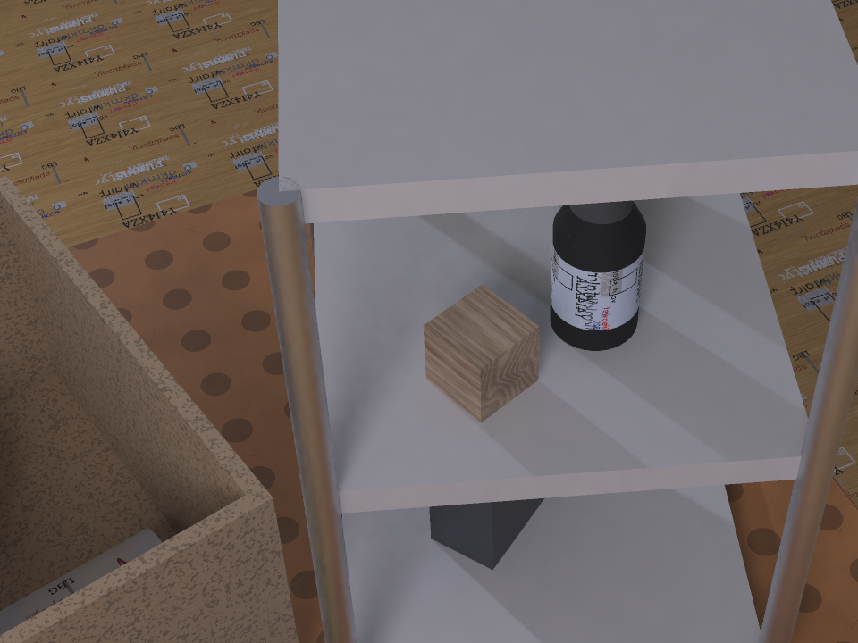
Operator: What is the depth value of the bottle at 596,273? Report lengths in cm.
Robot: About 74.1cm
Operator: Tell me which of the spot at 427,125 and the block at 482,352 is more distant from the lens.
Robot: The block at 482,352
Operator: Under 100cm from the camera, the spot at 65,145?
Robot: No
